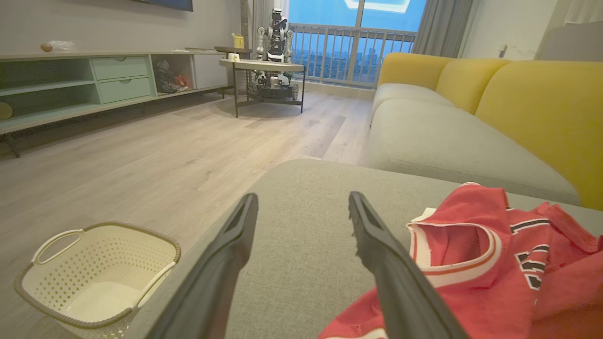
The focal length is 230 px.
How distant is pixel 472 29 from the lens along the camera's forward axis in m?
2.367

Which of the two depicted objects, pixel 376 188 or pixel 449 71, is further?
pixel 449 71

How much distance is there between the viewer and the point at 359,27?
3.150m

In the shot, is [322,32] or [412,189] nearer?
[412,189]

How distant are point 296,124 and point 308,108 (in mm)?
623

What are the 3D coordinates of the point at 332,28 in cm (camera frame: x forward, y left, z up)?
(325.7, -46.6, 192.0)

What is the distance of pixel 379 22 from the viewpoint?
3.057 m

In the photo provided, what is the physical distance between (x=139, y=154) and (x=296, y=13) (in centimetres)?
304.8

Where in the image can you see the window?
(348, 43)

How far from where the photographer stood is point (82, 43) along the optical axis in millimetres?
1507

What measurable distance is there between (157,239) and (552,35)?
213.0cm

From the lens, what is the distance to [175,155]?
1345 mm

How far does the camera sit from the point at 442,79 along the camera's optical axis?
214.8 centimetres

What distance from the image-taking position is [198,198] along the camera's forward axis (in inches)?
39.94

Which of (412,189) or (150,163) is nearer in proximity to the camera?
(412,189)

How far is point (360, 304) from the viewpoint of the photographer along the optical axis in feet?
0.619

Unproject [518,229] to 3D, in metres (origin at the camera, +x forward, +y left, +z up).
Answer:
(0.222, -0.219, -0.066)

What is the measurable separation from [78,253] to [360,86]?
3542mm
